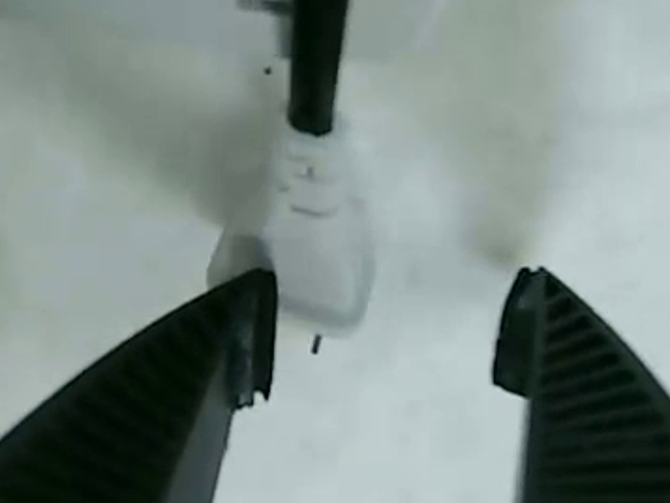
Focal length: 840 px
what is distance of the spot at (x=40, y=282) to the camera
13.8cm
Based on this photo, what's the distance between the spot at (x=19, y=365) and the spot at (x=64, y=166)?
4.8cm
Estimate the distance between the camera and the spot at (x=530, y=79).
10.4cm
